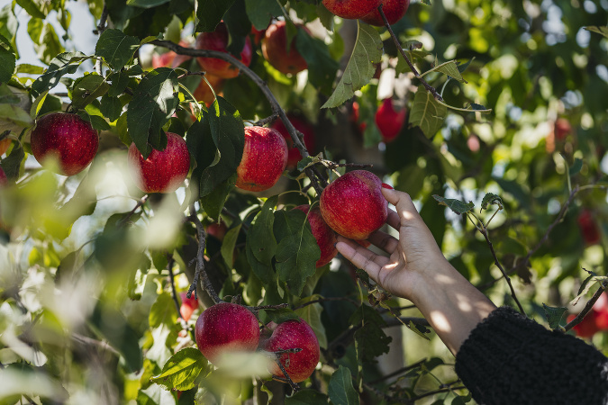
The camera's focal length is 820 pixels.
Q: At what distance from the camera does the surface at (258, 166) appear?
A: 37.9 inches.
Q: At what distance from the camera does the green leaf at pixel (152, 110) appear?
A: 32.8 inches.
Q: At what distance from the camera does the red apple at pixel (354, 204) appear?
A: 37.0 inches.
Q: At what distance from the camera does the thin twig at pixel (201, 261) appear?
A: 34.9 inches.
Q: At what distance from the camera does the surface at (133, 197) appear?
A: 40.2 inches.
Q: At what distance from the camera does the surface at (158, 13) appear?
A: 42.8 inches.
